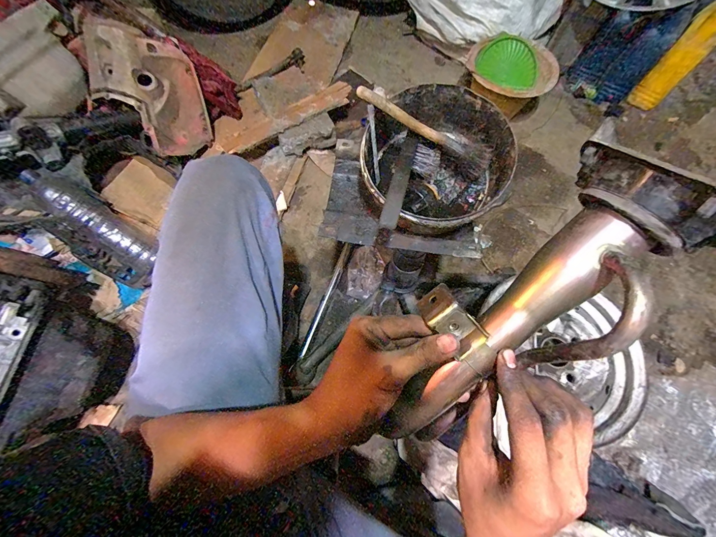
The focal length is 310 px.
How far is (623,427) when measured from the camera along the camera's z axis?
2.031 ft

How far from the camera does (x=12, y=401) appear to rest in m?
0.518

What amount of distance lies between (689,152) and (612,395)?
0.921m

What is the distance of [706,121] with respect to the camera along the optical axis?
3.432 ft

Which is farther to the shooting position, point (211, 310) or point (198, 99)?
point (198, 99)

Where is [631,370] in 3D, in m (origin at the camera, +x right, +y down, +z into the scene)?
(0.583, 0.216, 0.667)

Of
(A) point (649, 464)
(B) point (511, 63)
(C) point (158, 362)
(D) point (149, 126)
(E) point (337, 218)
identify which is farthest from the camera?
(B) point (511, 63)

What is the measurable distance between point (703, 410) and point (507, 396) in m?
0.932

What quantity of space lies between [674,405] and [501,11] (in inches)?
45.70

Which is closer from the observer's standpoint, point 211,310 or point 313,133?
point 211,310

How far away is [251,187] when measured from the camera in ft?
1.274

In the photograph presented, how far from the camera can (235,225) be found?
1.235 feet

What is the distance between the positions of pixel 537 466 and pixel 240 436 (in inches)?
8.96

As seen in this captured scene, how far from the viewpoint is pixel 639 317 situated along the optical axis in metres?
0.177

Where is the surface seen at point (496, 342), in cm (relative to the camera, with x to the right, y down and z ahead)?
(10.4, 5.5, 23.5)

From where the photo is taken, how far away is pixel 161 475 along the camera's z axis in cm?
27.6

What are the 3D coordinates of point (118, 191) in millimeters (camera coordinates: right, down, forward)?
(-612, -198, 802)

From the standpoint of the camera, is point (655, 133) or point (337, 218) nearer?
point (337, 218)

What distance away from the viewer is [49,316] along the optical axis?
56.9 cm

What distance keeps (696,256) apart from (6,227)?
1772mm

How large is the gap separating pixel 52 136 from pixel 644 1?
59.91 inches

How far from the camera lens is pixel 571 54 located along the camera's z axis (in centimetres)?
102.5

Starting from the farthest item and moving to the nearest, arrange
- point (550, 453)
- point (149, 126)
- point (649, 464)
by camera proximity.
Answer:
point (149, 126) → point (649, 464) → point (550, 453)
